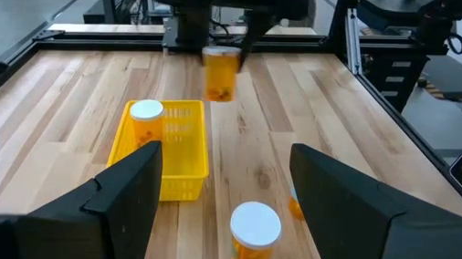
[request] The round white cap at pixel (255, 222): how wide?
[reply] Roughly 4.5 cm
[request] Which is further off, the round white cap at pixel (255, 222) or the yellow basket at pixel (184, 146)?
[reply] The yellow basket
